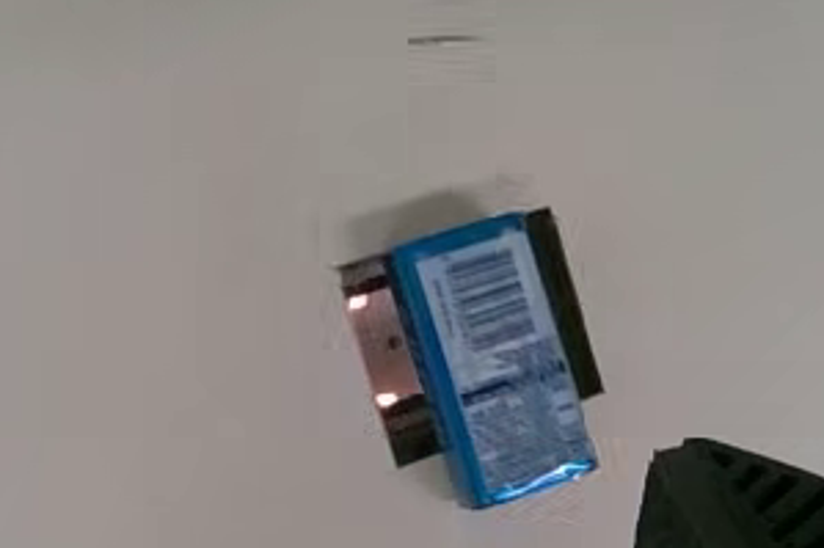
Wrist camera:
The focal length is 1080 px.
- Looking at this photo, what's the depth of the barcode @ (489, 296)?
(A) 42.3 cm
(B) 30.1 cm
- B
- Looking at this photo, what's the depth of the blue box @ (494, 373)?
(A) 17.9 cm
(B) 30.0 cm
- B
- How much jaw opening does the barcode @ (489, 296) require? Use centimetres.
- 2.0 cm
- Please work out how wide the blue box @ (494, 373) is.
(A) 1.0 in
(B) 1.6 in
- B
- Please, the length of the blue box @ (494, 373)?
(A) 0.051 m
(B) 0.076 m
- B
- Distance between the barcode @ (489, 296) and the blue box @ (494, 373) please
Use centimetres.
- 2.2 cm
